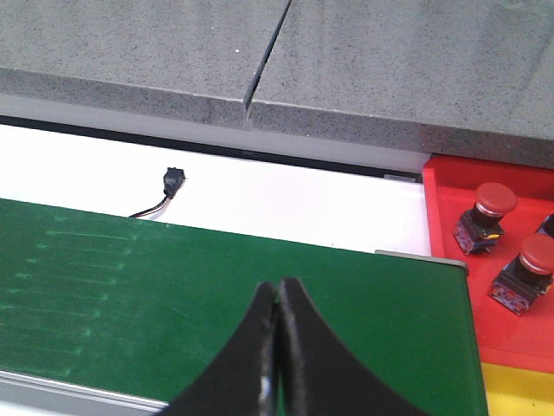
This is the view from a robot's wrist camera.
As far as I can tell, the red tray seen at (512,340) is 15 inches from the camera.
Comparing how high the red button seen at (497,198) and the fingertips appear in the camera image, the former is higher.
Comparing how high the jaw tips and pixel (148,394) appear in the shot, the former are higher.
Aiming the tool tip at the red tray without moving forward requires 8 inches to the right and 7 inches down.
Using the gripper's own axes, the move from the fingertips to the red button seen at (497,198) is 8 inches to the right, 3 inches down and 11 inches forward.
